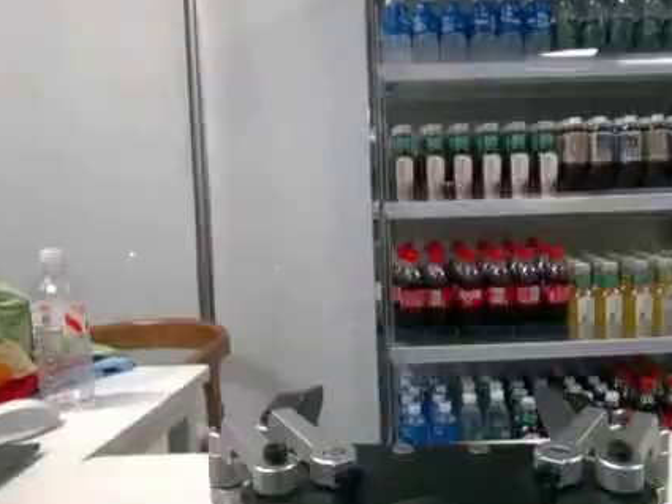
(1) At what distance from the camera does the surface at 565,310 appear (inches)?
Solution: 50.1 in
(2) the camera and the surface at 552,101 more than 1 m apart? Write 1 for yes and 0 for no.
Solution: 1
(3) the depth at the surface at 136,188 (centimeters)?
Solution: 198.2 cm
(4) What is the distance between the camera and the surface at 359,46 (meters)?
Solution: 1.848 m
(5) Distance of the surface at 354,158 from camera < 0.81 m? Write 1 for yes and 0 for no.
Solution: 0
